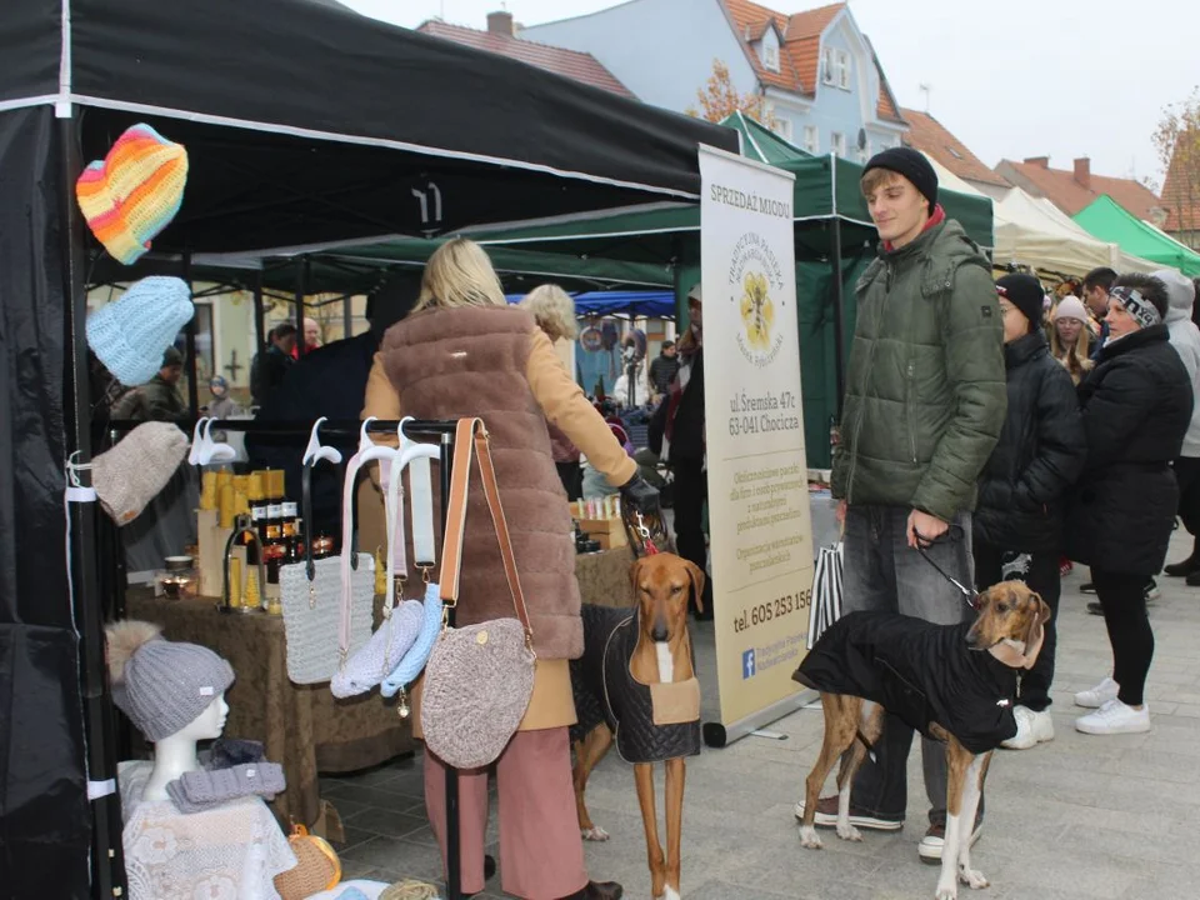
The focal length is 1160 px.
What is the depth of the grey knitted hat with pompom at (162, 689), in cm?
265.0
